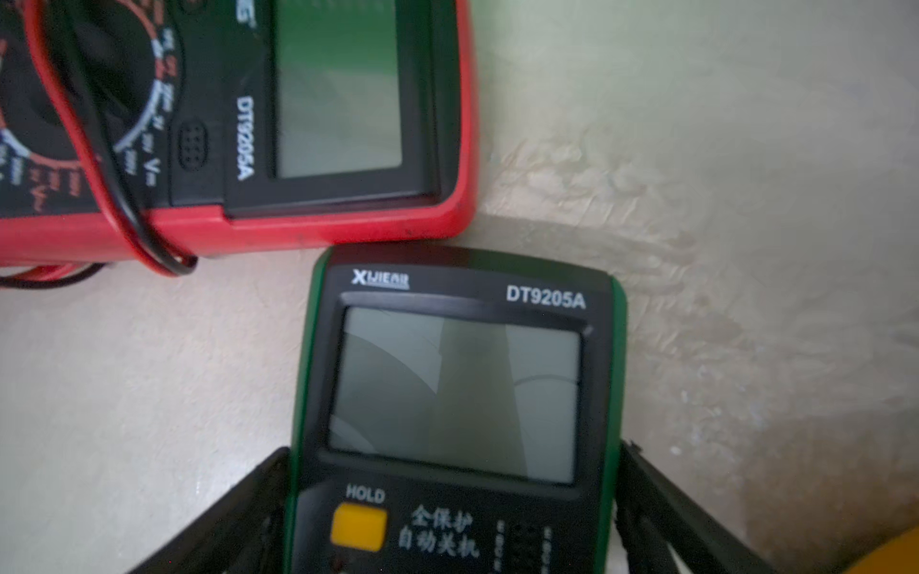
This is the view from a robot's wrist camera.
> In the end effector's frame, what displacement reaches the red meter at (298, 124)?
Left by 41 millimeters / up by 85 millimeters / forward by 30 millimeters
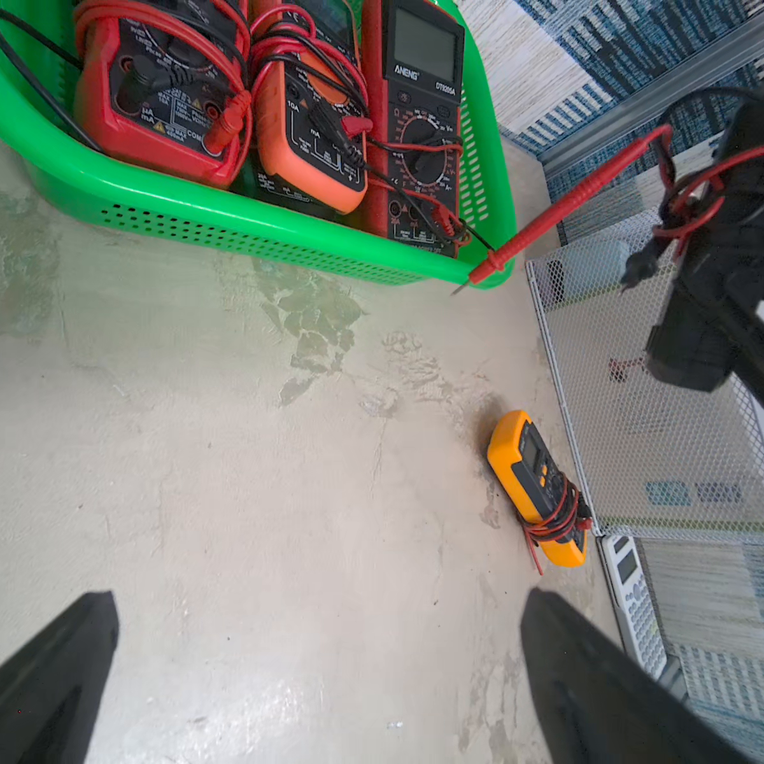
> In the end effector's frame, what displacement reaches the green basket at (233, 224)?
Left by 40 millimeters / up by 55 millimeters / forward by 142 millimeters
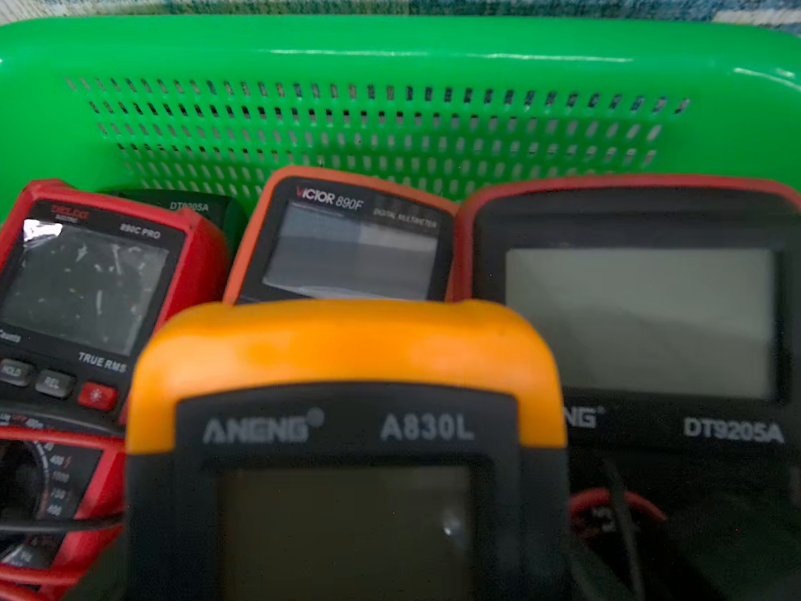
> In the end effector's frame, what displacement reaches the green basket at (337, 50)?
Left by 5 millimeters / up by 78 millimeters / forward by 118 millimeters
